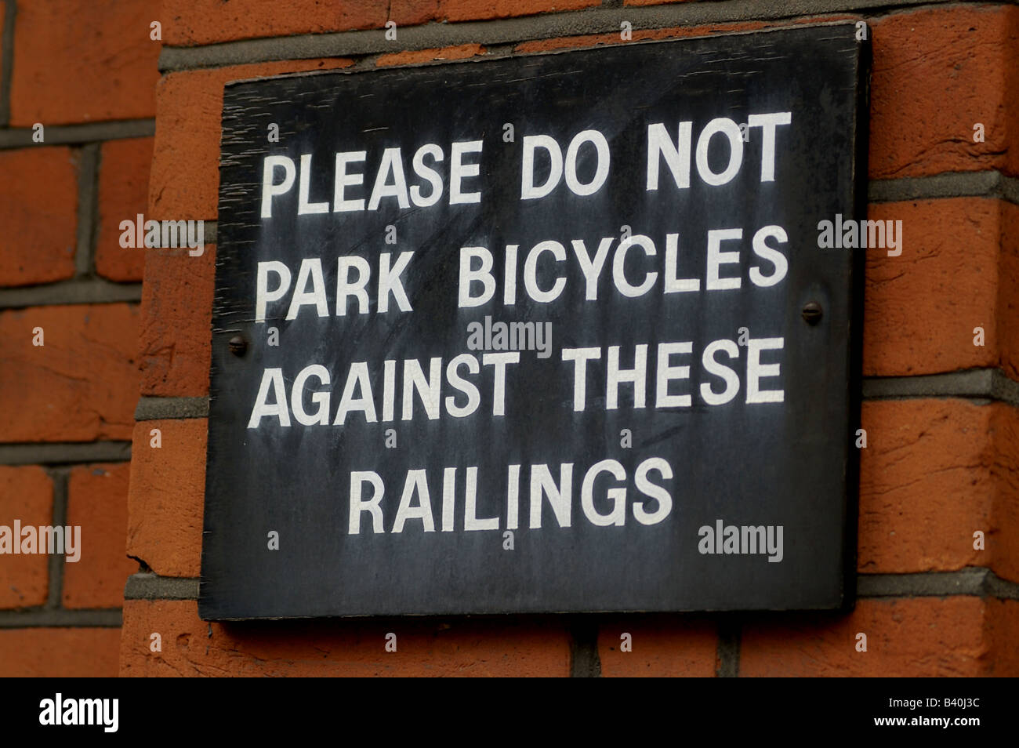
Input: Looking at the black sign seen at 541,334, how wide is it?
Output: 266 millimeters
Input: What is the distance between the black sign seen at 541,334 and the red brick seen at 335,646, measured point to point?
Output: 148 millimeters
